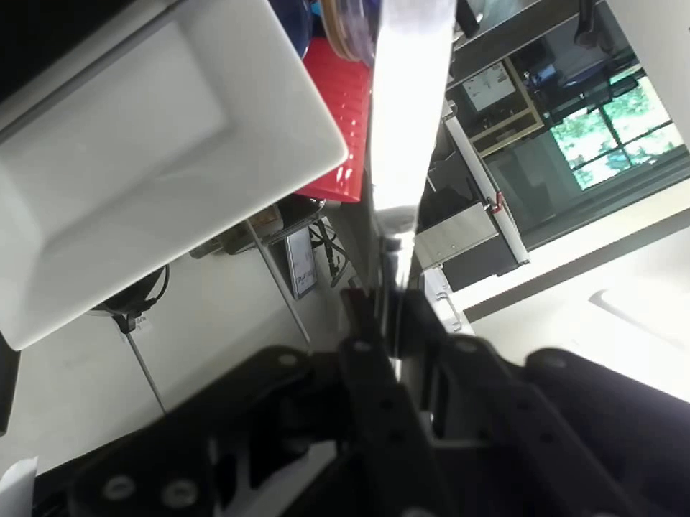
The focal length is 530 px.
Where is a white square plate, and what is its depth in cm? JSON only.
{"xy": [195, 133], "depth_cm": 22.3}
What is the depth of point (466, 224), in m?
1.574
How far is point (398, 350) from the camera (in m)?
0.162
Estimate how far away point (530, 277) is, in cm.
462.6
